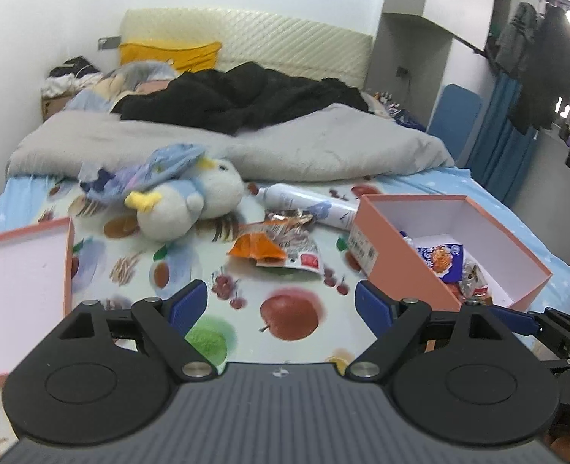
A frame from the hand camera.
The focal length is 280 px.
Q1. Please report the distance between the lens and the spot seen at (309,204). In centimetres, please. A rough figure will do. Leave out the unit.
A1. 57

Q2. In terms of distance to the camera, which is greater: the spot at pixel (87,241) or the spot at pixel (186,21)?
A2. spot at pixel (186,21)

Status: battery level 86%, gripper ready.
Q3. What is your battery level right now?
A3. My battery level is 86%.

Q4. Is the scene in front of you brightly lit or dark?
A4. The scene is brightly lit.

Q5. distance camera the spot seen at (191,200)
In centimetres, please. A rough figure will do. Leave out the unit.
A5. 45

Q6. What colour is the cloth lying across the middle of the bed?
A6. The cloth is black.

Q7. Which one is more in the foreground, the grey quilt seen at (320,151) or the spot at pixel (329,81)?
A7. grey quilt seen at (320,151)

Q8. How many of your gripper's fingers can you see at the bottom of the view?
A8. Two gripper fingers are visible.

